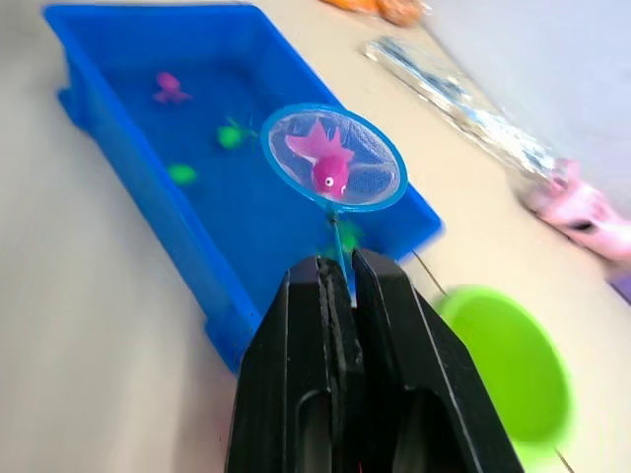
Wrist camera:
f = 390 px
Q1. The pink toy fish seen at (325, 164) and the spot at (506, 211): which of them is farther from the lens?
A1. spot at (506, 211)

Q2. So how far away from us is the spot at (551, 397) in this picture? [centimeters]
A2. 24.4

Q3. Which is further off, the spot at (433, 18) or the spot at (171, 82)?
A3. spot at (433, 18)

